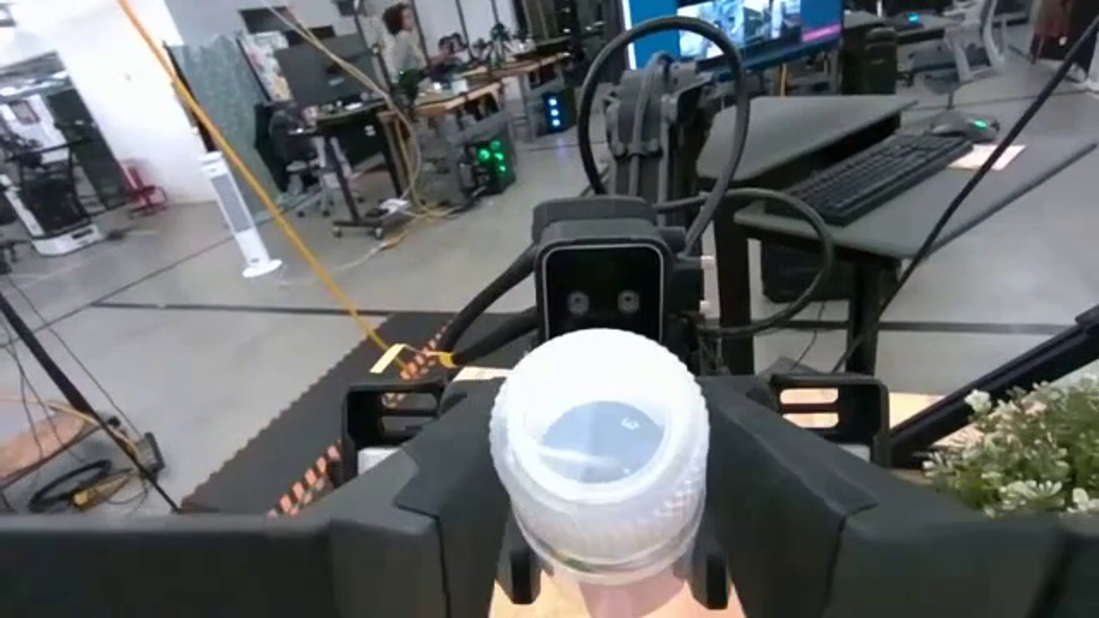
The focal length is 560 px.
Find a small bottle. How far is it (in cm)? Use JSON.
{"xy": [601, 421], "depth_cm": 8.2}
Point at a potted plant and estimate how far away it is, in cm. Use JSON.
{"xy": [1017, 469], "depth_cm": 32.2}
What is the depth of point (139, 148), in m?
5.489
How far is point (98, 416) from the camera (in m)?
2.505
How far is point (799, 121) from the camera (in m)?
1.260
